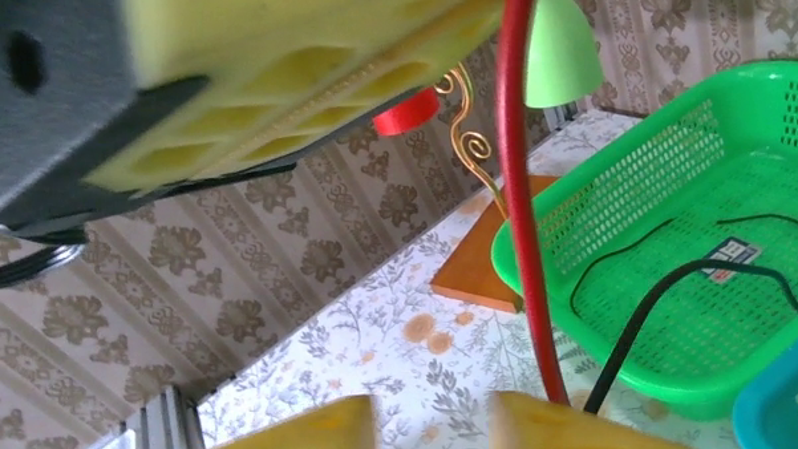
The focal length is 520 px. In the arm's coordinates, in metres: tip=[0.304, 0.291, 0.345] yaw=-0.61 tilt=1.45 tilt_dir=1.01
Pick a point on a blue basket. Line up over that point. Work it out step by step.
Blue basket: at (792, 413)
Where the gripper would land: (435, 417)
Gap right in the image ≈ 0.122 m
Gap up in the image ≈ 0.124 m
Image right, in the arm's axes = (cos(yaw), sin(yaw)) = (cos(-0.61), sin(-0.61)) = (0.820, -0.573)
Image up, in the arm's axes = (-sin(yaw), cos(yaw)) = (0.573, 0.820)
Move = gap right × image right + gap up × image up = 0.122 × (0.820, -0.573) + 0.124 × (0.573, 0.820) = (0.171, 0.032) m
Target = tip + move = (0.304, 0.291) + (0.171, 0.032) = (0.475, 0.323) m
Length of the move = √(0.171² + 0.032²) = 0.174 m
Lined up before the move (within 0.02 m)? 0.174 ≥ 0.02, so no
